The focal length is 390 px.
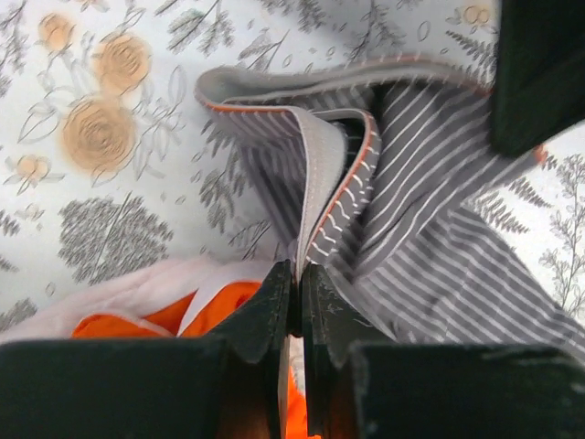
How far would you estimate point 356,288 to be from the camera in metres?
0.20

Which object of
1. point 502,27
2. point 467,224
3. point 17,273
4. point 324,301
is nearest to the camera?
point 324,301

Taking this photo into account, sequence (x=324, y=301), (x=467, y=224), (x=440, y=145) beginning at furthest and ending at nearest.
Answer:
(x=467, y=224) > (x=440, y=145) > (x=324, y=301)

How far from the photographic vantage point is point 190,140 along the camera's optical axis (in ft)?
0.71

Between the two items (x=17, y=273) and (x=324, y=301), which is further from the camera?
(x=17, y=273)

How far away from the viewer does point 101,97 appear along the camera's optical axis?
8.46 inches

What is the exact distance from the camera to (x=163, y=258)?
0.725 ft

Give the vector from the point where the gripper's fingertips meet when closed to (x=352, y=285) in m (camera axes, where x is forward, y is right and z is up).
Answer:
(0.050, 0.027, -0.013)

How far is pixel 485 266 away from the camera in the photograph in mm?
201

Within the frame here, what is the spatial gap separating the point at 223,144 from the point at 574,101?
159 mm

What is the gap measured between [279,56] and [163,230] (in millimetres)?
114

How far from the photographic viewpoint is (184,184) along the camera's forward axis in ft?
0.71

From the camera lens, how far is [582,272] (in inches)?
8.39

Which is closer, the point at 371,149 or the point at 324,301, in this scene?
the point at 324,301

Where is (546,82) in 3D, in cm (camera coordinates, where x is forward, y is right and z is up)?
(13.1, 8.7, 4.7)

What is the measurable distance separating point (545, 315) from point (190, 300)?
0.19 m

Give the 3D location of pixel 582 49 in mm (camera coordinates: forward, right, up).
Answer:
(118, 90, 53)

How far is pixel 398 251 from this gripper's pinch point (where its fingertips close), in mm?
68

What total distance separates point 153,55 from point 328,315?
183mm

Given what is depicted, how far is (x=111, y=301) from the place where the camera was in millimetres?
219

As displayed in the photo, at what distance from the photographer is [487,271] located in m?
0.20

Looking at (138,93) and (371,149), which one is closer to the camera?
(371,149)

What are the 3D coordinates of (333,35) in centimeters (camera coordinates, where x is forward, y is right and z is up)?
(20.8, 2.2, 9.8)

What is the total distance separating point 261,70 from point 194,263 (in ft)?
0.36

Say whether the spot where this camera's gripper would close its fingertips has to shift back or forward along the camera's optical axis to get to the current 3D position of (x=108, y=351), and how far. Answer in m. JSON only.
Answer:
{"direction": "back", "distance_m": 0.116}

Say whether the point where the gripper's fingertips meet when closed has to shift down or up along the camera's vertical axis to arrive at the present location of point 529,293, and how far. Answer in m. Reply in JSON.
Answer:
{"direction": "down", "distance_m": 0.019}

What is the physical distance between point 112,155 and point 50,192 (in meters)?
0.04
